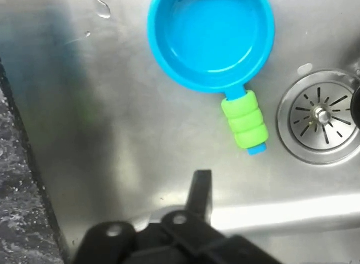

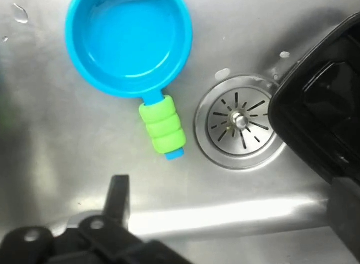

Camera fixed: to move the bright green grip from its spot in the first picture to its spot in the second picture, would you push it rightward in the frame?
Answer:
No
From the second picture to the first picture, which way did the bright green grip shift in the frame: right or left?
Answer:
Right
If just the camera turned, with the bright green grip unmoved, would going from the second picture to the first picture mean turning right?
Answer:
No
